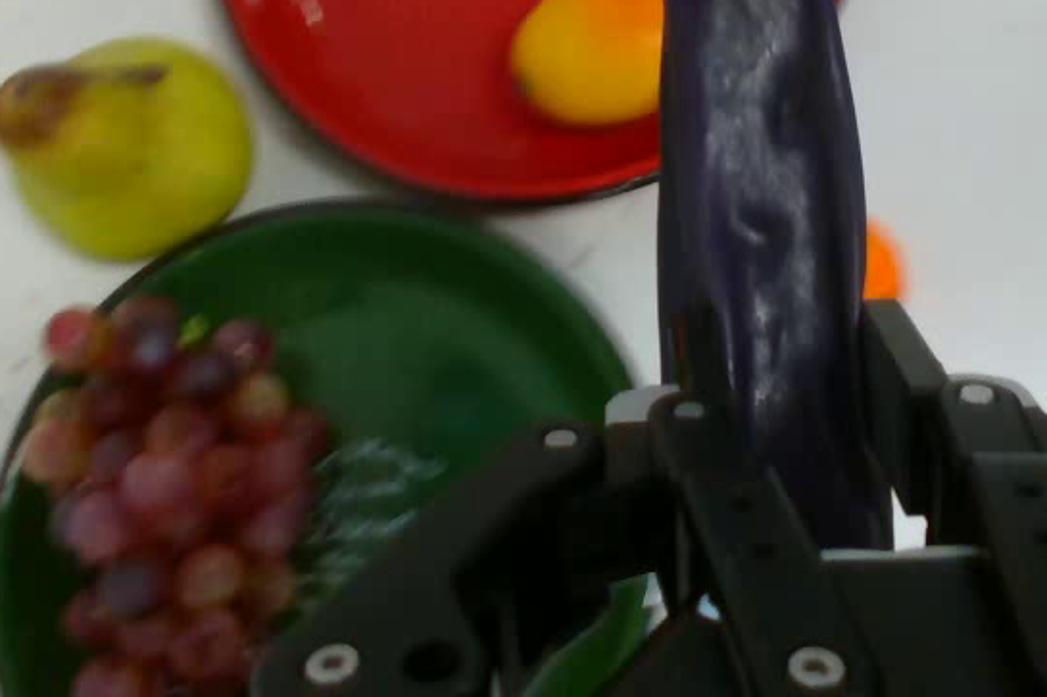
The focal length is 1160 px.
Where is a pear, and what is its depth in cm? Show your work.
Pixel: (123, 144)
Opposite edges: (19, 194), (241, 94)
Size in the image = √((241 - 19)² + (194 - 94)²) = 243 px
Physical size ≈ 7.8 cm
Depth = focal length · physical size / size in the image = 1160 · 7.8 / 243 = 37.2 cm
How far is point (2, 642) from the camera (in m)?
0.374
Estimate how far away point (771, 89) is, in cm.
19.5
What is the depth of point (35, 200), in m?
0.386
